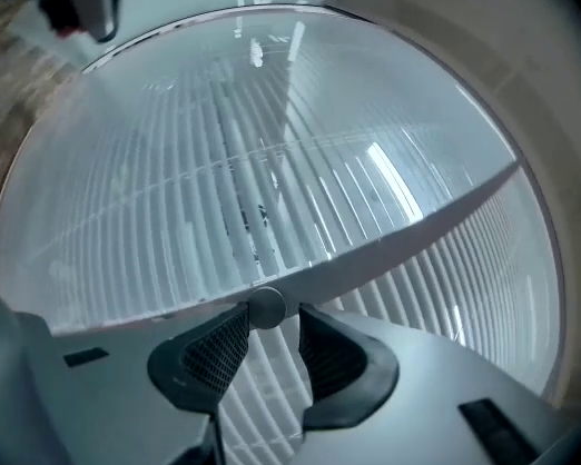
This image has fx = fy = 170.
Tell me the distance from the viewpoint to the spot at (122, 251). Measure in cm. 13.5 cm.
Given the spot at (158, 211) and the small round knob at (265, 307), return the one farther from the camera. The spot at (158, 211) is the farther one.
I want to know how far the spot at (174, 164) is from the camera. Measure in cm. 17.0 cm, roughly.
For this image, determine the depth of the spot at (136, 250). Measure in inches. Depth: 5.4 in.
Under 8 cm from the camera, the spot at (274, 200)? No
